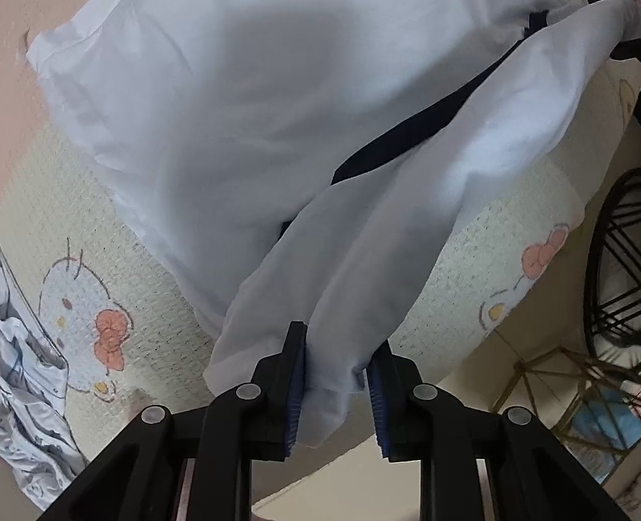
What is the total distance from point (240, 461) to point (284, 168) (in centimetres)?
15.1

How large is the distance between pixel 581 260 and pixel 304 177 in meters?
1.058

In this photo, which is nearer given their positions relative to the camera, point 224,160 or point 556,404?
point 224,160

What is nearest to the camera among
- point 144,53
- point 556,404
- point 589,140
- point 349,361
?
point 349,361

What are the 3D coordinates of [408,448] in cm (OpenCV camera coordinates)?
(2.0, 4.5, 6.4)

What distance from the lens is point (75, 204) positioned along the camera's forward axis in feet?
0.562

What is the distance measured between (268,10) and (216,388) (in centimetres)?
23.1

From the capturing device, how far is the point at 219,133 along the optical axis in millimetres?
162

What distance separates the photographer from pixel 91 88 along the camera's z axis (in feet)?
0.514

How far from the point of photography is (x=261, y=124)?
0.540 feet

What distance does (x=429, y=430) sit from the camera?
63mm

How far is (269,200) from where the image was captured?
0.570ft

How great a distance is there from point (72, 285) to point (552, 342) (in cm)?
116.3

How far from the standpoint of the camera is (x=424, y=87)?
171mm

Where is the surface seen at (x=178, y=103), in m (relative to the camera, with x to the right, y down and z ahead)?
(-0.088, -0.094, 0.161)

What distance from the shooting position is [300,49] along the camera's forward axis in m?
0.159

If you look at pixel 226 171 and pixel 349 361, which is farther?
pixel 226 171

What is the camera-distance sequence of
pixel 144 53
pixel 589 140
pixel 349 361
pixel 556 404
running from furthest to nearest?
pixel 556 404
pixel 589 140
pixel 144 53
pixel 349 361

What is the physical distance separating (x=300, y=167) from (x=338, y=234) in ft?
0.154

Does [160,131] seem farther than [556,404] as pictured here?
No

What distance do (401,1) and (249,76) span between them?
0.118 m

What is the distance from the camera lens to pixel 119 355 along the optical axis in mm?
184

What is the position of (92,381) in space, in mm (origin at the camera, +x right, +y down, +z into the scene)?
(-179, 97, 186)
